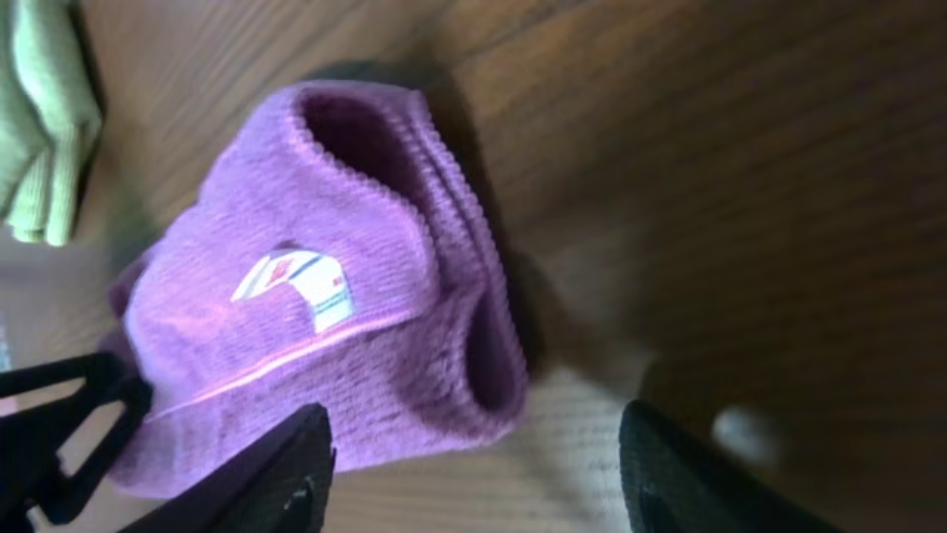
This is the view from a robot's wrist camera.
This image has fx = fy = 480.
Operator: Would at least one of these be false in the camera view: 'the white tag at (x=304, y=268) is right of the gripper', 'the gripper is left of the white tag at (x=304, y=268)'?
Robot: yes
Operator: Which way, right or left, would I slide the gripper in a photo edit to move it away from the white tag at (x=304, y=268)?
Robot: right
